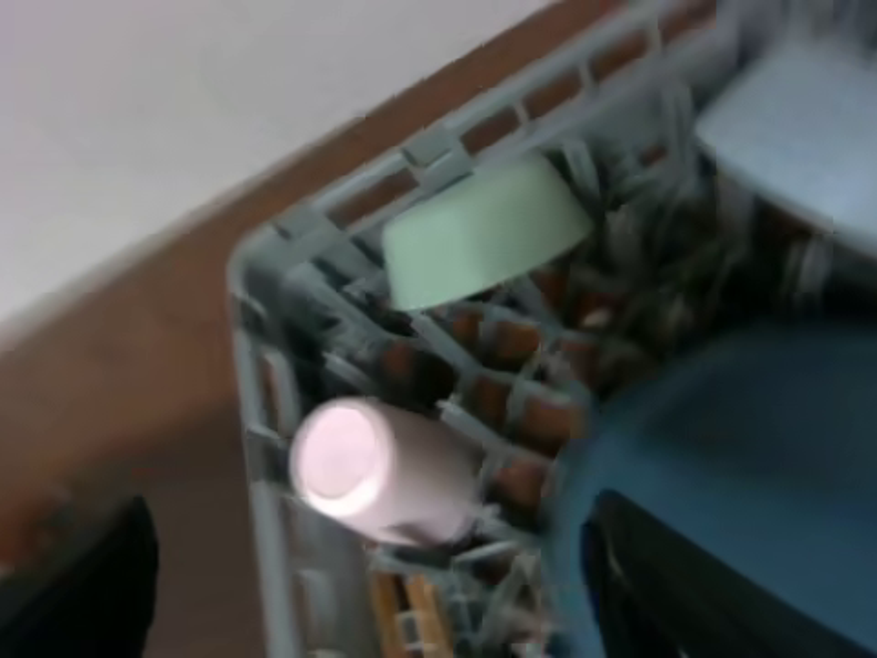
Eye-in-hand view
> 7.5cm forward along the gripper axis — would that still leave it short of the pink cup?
Yes
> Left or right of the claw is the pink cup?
Right, as far as I can tell.
